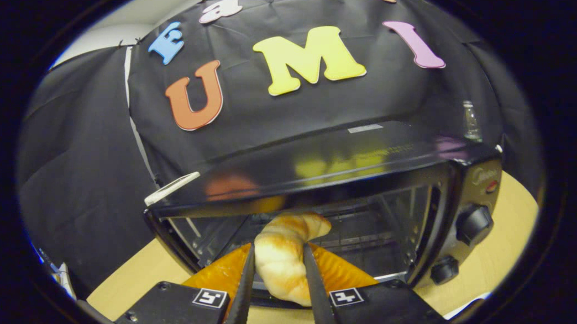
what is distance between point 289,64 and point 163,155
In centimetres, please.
72.9 centimetres.

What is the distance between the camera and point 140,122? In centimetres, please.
69.3 centimetres.

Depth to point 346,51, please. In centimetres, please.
50.0 centimetres.

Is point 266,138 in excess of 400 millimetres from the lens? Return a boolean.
True

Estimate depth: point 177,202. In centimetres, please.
14.8 centimetres.

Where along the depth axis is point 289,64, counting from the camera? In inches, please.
21.8 inches.

